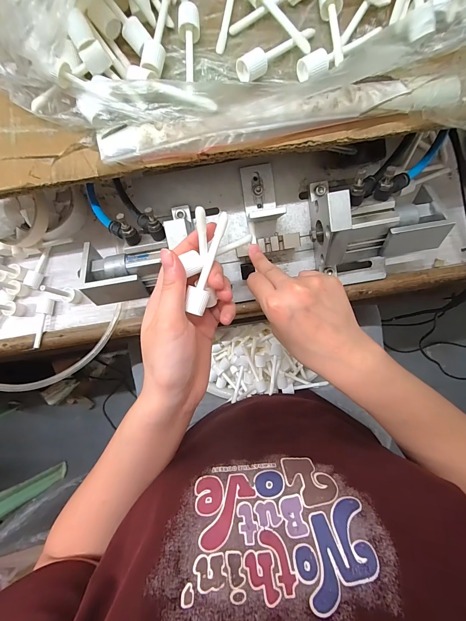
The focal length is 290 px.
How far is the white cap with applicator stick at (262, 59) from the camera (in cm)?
24.5
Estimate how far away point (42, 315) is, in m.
0.368
